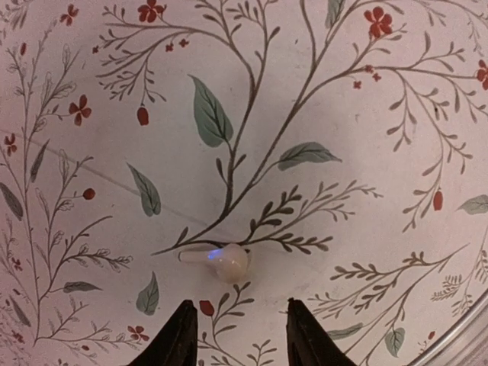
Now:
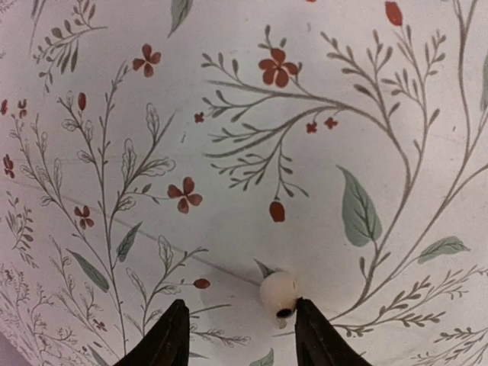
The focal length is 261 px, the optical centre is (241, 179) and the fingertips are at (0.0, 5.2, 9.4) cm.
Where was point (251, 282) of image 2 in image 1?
[125, 188]
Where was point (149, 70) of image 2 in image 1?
[69, 21]
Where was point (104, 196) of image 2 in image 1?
[27, 121]
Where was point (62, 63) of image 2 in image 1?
[14, 23]
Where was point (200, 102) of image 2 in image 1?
[97, 38]
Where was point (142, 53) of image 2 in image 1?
[67, 10]
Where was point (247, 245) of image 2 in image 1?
[121, 150]
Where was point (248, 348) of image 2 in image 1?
[132, 272]
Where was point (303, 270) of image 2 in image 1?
[167, 172]
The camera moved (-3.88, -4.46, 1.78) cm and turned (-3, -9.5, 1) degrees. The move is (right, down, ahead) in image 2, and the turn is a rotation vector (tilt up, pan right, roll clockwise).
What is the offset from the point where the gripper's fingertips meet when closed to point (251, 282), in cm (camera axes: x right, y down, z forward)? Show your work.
Same point in image 1: (125, 188)
Lens distortion: small
Without the rotation = (125, 188) rotated by (3, 9.5, -1) degrees = (174, 176)
Parallax in y = 176 - 282 = -106 px
Pixels from centre = 176 - 179 = -3 px
Depth = (focal length · move down - pixels from centre · move ahead) / parallax = (261 · (-4.46) - (-3) · 1.78) / (-106) = (-1164.06 - (-5.34)) / (-106) = -1158.72 / (-106) = 10.9 cm
Right of the camera ≈ 0.4 cm
Down from the camera ≈ 4.5 cm
Offset = (right, down, depth) - fingertips = (0.4, 4.5, 10.9) - (0.0, 5.2, 9.4) = (0.4, -0.7, 1.5) cm
Would the fingertips close on that exact spot? no
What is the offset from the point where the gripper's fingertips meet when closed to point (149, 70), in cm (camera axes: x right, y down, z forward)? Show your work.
Same point in image 1: (69, 21)
Lens distortion: too large to triangulate
Depth by eye ≈ 8.9 cm
Right of the camera ≈ -3.5 cm
Down from the camera ≈ -4.2 cm
Offset = (right, down, depth) - fingertips = (-3.5, -4.2, 8.9) - (0.0, 5.2, 9.4) = (-3.5, -9.4, -0.5) cm
Would the fingertips close on that exact spot? no
